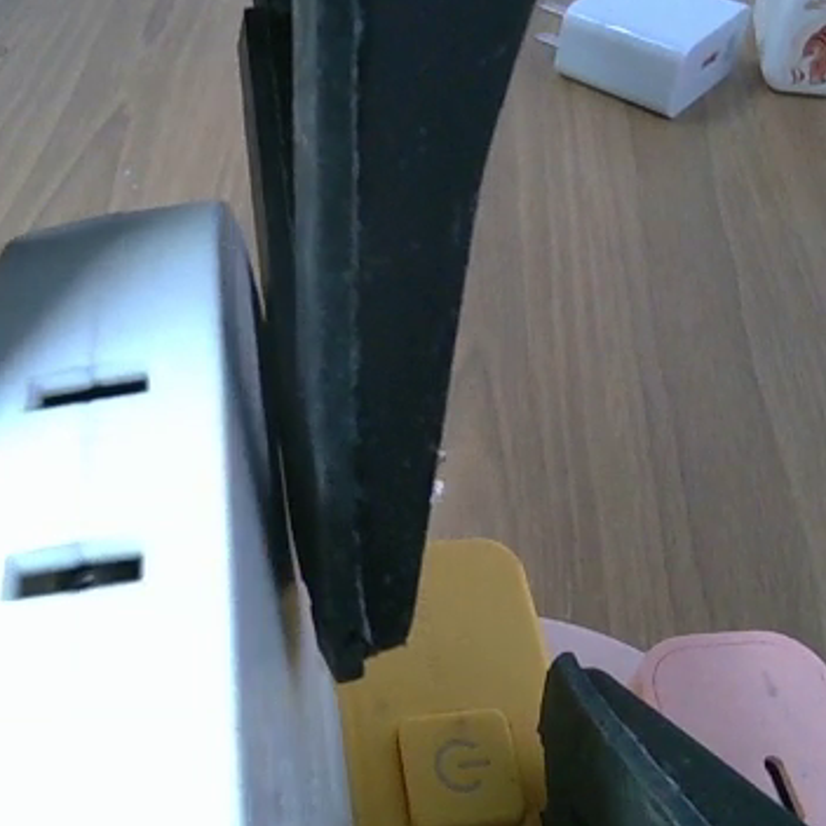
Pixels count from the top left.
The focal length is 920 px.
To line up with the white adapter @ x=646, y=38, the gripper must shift right.
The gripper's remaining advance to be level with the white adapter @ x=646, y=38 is 28 cm.
